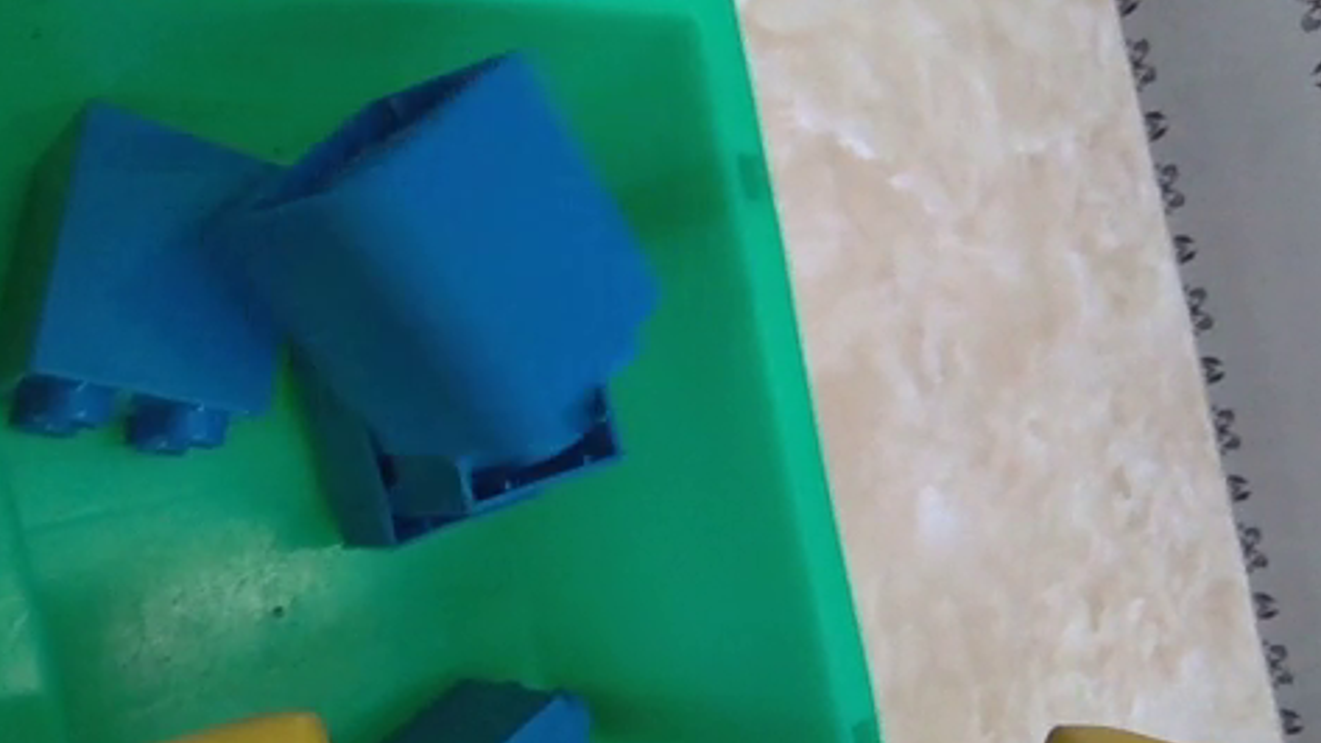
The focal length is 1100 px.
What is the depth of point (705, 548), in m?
0.182
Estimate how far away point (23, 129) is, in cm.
15.1
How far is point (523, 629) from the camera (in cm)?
22.0
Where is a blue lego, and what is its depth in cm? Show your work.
Position in the image: (121, 311)
Edges: (128, 398), (177, 132)
Apparent size = sqrt((177 - 128)^2 + (398 - 132)^2) = 270 px
Real size: about 3.8 cm
Distance from the camera = focal length * real size / apparent size = 1100 * 3.8 / 270 = 15.5 cm
